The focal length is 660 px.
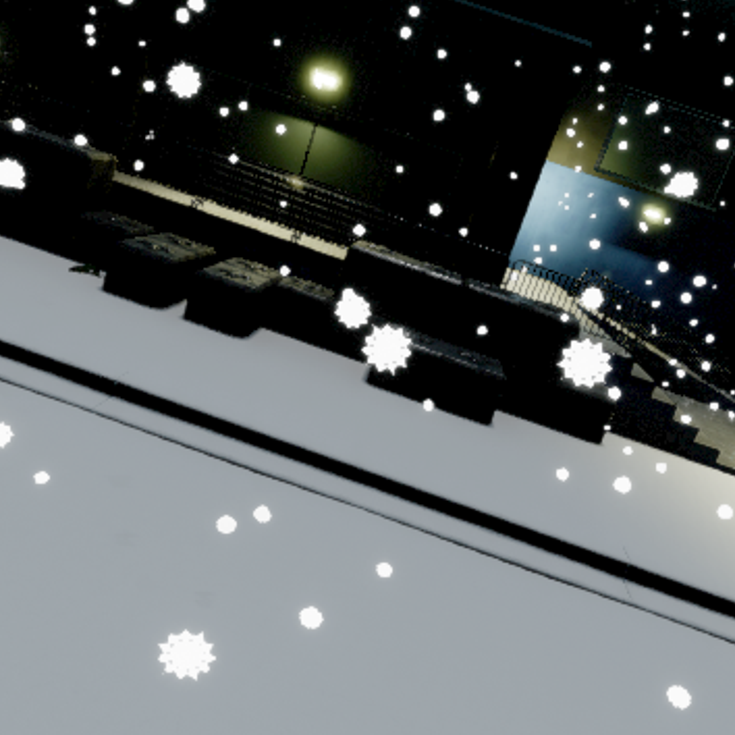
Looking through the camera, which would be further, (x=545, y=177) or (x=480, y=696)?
(x=545, y=177)

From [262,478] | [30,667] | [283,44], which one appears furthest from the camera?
[283,44]

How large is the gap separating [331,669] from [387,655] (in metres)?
0.53

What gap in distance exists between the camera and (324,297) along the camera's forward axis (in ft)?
36.1

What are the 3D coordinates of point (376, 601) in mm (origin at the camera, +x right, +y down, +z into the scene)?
(89, 1946, 5832)

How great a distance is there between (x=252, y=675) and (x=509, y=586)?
300cm

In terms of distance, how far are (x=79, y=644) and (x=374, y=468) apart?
3655mm

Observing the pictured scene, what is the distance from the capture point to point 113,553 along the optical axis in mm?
5329

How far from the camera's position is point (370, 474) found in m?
7.48

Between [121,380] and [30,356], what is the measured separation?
1079 millimetres

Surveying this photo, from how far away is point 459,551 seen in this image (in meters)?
7.04

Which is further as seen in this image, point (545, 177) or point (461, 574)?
point (545, 177)

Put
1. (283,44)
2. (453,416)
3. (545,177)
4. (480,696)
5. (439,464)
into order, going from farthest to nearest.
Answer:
(545,177)
(283,44)
(453,416)
(439,464)
(480,696)

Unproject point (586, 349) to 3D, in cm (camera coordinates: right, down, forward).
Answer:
(67, -6, 200)

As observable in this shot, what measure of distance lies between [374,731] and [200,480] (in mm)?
3007

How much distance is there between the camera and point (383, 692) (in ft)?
16.0

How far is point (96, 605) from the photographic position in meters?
4.79

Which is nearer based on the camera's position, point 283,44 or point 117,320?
point 117,320

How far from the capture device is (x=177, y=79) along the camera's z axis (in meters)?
3.07

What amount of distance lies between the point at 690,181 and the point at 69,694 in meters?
5.22

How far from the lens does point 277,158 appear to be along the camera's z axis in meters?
13.2

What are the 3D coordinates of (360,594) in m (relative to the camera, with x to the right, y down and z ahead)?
(-0.05, 1.90, 5.84)

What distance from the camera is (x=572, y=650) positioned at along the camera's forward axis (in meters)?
6.07
